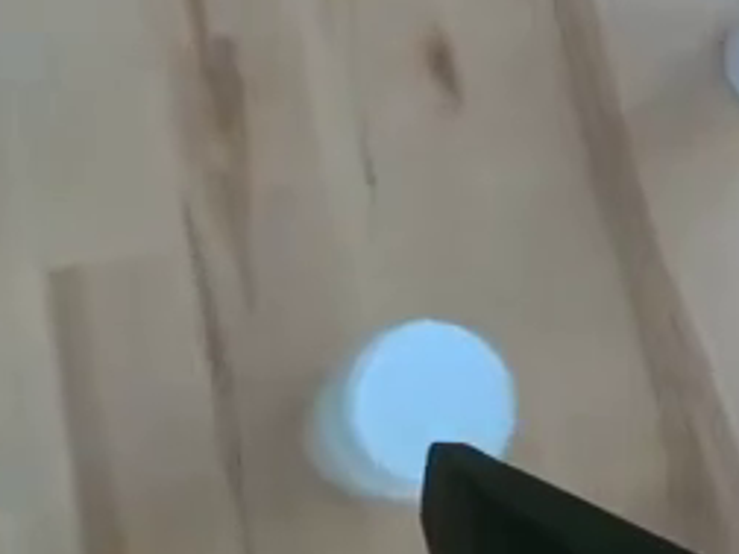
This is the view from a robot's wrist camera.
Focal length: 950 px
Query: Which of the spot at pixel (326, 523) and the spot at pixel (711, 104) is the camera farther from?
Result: Looking at the spot at pixel (326, 523) and the spot at pixel (711, 104), the one further back is the spot at pixel (711, 104).
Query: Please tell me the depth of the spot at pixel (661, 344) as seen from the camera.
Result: The range from the camera to the spot at pixel (661, 344) is 296 mm.
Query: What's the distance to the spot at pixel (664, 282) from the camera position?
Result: The scene depth at the spot at pixel (664, 282) is 301 mm.
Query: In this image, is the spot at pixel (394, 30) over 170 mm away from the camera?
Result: yep
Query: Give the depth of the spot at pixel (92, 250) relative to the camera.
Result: From the viewpoint of this photo, the spot at pixel (92, 250) is 273 mm away.
